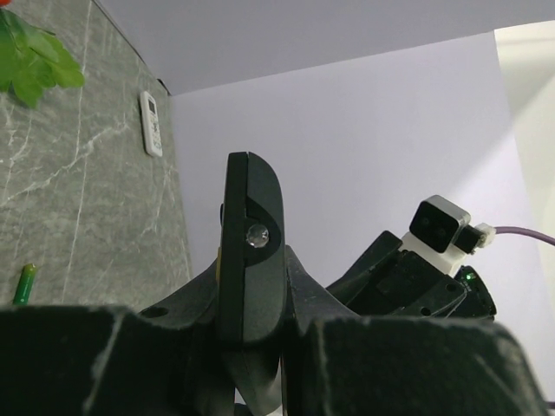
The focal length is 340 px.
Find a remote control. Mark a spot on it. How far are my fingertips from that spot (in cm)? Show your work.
Where the fingertips would meet: at (262, 250), depth ≈ 14.9 cm
Remote control: at (151, 127), depth ≈ 68.3 cm
Forward = object depth - fingertip depth = 68.3 - 14.9 = 53.4 cm
Right of the fingertips ≈ -24.7 cm
Down from the fingertips ≈ -18.4 cm
Distance = sqrt(forward^2 + right^2 + down^2) = sqrt(53.4^2 + (-24.7)^2 + (-18.4)^2) = 61.6 cm
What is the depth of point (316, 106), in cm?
90.4
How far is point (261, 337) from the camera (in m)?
0.057
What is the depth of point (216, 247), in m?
0.868
